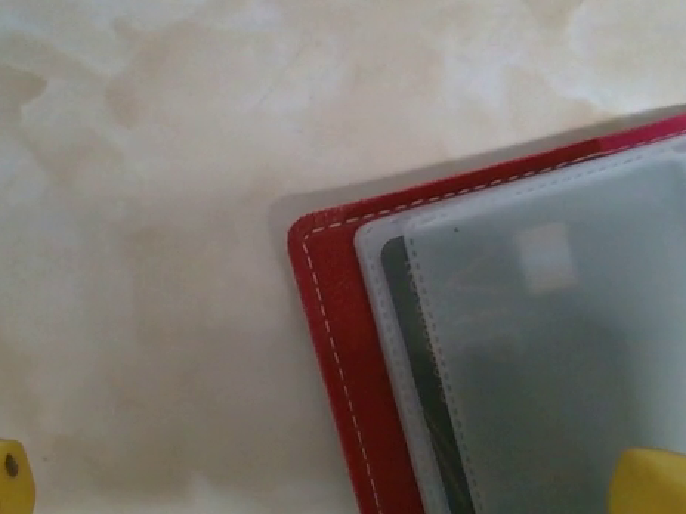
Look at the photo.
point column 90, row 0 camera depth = 0.106 m
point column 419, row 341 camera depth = 0.100 m
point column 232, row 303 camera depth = 0.109 m
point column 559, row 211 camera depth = 0.100 m
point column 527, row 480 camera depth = 0.100 m
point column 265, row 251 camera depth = 0.109 m
